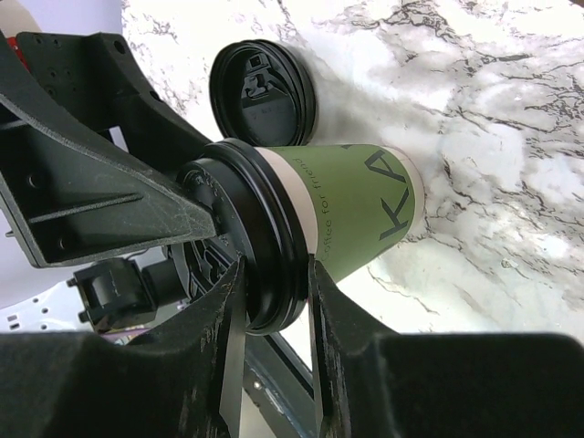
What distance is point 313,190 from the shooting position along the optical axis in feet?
0.477

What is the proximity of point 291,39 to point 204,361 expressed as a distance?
0.251 m

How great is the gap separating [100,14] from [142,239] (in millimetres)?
522

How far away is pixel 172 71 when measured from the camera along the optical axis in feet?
1.394

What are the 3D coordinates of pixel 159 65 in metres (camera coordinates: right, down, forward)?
(-0.171, -0.197, 0.451)

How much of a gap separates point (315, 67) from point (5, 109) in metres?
0.182

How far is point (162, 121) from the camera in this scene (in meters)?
0.203

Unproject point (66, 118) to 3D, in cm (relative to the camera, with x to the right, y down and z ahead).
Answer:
(-9.3, -4.2, 14.4)

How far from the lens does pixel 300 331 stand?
34.9 cm

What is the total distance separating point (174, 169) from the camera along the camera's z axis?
0.212m

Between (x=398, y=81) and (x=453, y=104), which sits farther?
(x=398, y=81)

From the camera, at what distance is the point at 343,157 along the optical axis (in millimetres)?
173

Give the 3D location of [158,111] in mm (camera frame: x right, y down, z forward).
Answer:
(-77, -62, 202)

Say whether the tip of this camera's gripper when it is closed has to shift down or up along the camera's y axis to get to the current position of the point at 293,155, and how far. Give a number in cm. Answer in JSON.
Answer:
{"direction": "up", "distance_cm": 4.8}

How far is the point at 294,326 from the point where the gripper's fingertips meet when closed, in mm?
223

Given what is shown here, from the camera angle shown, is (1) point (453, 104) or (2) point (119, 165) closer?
(2) point (119, 165)

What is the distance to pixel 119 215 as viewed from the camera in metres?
0.156

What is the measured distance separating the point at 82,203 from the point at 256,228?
0.083m

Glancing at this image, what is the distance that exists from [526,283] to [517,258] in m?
0.013

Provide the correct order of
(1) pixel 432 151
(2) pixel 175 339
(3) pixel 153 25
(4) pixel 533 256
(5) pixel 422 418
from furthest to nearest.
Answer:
(3) pixel 153 25 → (1) pixel 432 151 → (4) pixel 533 256 → (2) pixel 175 339 → (5) pixel 422 418

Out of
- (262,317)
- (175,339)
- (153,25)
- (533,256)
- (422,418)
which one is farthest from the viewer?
(153,25)

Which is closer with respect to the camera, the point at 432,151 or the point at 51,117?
the point at 51,117

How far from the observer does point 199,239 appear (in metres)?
0.151

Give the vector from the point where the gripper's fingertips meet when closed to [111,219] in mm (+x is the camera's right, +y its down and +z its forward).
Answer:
(-74, -20, 8)

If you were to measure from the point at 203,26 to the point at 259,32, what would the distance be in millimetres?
94

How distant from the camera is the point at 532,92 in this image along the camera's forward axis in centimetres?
15.6

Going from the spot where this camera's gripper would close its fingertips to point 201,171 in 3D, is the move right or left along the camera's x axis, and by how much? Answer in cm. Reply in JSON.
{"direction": "left", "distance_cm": 3.1}
